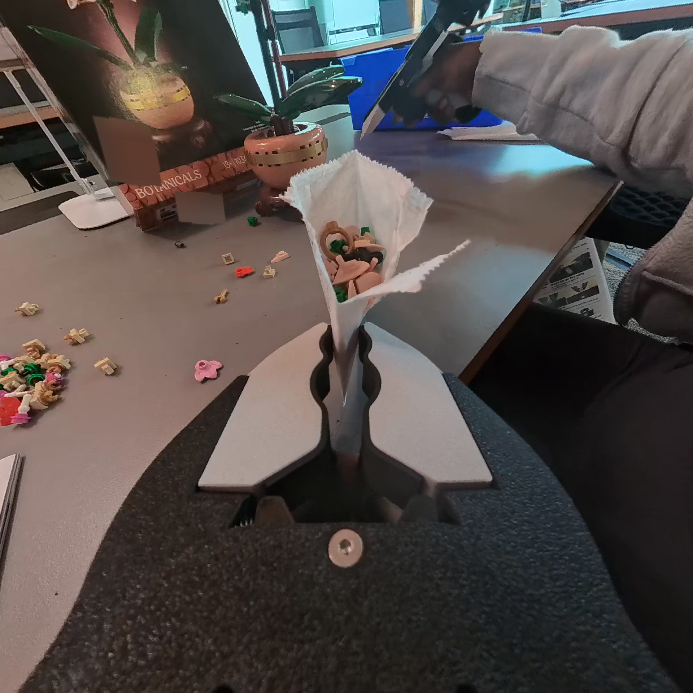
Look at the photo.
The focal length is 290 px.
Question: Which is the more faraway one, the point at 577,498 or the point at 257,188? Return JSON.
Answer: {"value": "point at 257,188"}

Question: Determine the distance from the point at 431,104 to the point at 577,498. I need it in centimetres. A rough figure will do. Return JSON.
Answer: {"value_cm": 46}

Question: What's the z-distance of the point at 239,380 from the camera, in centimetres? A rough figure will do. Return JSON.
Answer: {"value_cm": 9}

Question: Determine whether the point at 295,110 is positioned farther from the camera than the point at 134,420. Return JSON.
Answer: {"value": true}

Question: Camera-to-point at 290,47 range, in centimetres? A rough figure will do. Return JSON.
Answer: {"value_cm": 251}

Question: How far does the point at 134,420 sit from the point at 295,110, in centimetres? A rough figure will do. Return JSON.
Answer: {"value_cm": 27}

